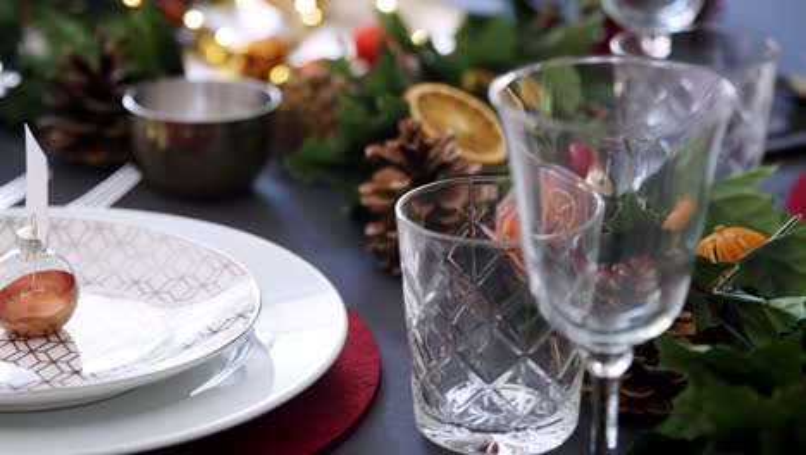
From one end to the other, the dried orange slice near (458, 121) is roughly 6 cm.
Measured point to point, the dried orange slice near (458, 121) and the crystal tumbler glass near (739, 71) are 15 cm apart.
To grasp the crystal tumbler glass near (739, 71), the gripper must open about 8 cm.
The pine cone near (402, 178) is roughly 6 cm across.
